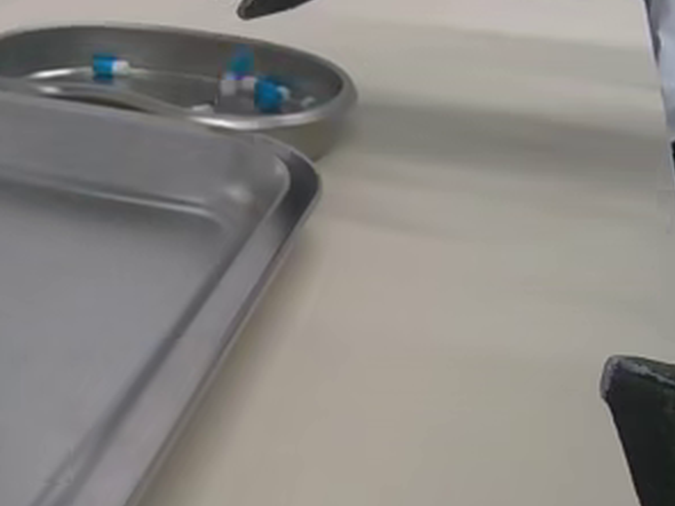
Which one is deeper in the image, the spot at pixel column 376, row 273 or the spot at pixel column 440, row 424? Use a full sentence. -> Of the spot at pixel column 440, row 424 and the spot at pixel column 376, row 273, the more distant from the viewpoint is the spot at pixel column 376, row 273.
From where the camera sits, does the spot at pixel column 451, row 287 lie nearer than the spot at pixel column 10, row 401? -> nope
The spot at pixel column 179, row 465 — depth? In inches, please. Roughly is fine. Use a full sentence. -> Judging by eye, the spot at pixel column 179, row 465 is 8in from the camera.
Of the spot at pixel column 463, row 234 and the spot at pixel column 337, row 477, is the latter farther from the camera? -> nope
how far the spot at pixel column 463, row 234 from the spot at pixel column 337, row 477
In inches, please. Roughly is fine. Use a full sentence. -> The 3D distance between the spot at pixel column 463, row 234 and the spot at pixel column 337, row 477 comes to 5in.
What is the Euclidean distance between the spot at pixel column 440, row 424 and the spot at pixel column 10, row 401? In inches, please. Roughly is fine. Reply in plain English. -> Straight-line distance, the spot at pixel column 440, row 424 to the spot at pixel column 10, row 401: 4in.
